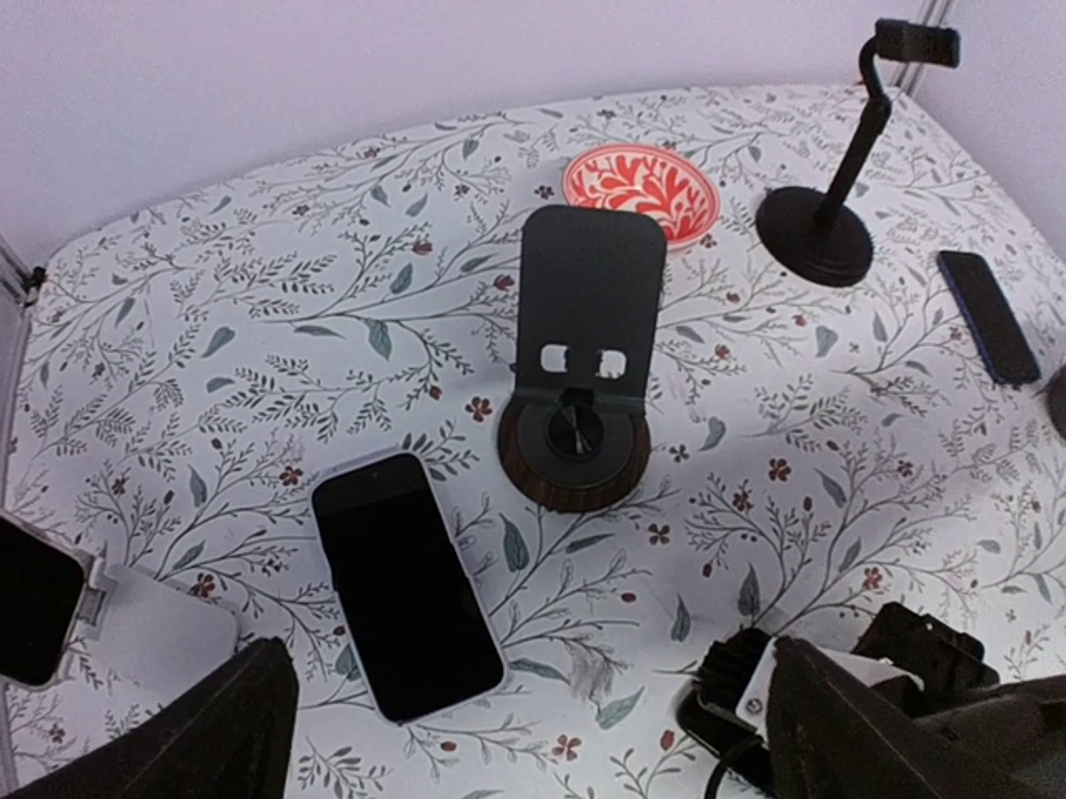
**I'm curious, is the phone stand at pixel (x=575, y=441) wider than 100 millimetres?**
Nope.

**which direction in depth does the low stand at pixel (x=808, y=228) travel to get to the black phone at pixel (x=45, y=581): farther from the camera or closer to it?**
Closer.

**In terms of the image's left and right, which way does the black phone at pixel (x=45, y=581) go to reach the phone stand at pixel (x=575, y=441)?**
Right.

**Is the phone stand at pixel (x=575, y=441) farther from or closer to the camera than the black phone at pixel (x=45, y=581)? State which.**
Farther.

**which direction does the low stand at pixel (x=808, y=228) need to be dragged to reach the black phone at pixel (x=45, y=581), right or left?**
Left.

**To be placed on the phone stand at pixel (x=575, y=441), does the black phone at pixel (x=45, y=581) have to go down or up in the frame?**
Up.

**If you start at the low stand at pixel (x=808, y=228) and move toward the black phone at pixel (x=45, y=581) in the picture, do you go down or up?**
Down.

